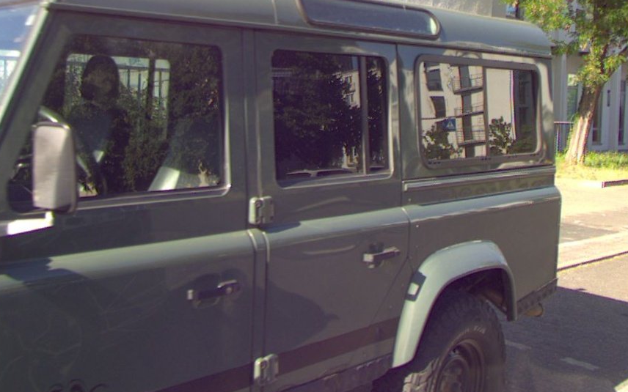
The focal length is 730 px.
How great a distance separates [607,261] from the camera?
840 centimetres

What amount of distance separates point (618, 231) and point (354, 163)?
326 inches

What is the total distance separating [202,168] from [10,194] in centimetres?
97

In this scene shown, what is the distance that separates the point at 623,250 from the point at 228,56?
25.4 ft

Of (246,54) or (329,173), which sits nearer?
(246,54)

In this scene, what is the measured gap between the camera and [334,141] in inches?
117

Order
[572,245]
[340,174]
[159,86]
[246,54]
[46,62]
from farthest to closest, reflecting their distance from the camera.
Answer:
[572,245] → [340,174] → [246,54] → [159,86] → [46,62]

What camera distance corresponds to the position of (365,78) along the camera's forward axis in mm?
2779

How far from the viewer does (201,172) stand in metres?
3.50

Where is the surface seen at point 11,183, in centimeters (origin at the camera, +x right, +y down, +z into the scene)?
(-137, -5, 318)

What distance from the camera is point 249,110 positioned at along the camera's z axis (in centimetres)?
231

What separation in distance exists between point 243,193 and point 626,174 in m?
16.8

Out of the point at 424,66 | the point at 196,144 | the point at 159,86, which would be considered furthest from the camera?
the point at 196,144

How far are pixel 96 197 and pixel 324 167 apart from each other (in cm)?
97

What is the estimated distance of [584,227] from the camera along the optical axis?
10773 mm

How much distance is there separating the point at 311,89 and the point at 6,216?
1.50m

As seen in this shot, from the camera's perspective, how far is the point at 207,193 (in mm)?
3412

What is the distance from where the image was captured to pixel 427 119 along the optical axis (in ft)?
10.1

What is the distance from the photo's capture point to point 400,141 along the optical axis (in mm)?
2932

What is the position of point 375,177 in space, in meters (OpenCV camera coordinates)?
(0.22, -0.07, 2.74)

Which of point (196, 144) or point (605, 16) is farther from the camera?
point (605, 16)

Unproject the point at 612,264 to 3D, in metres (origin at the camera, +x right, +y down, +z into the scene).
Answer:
(3.16, 0.67, 8.34)
